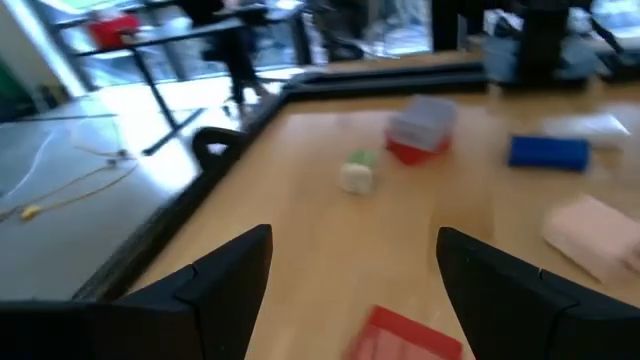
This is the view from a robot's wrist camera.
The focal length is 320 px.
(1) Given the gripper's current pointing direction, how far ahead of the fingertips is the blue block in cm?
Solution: The approach depth from the fingertips to the blue block is about 18.9 centimeters.
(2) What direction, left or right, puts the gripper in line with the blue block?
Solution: The blue block is positioned to the gripper's right.
